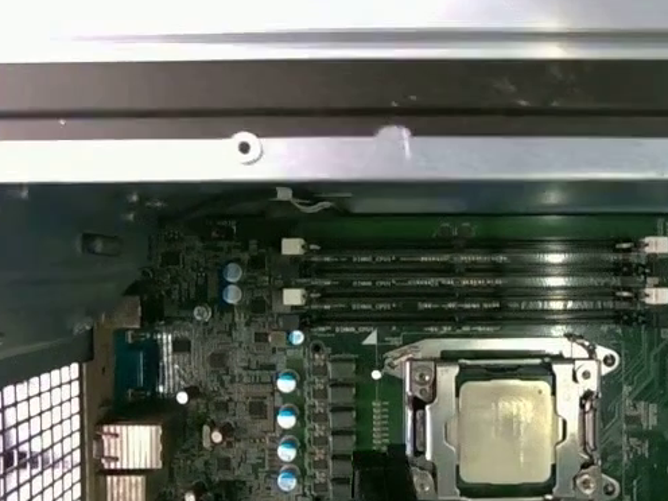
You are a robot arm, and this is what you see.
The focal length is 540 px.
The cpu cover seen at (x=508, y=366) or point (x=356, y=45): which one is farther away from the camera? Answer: Point (x=356, y=45).
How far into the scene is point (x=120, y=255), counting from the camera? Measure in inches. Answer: 7 inches.
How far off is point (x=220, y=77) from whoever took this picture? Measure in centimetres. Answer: 8 centimetres.
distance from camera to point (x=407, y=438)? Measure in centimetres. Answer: 22 centimetres.
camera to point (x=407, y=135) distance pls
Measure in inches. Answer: 3 inches.
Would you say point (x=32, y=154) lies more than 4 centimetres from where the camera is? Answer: Yep.
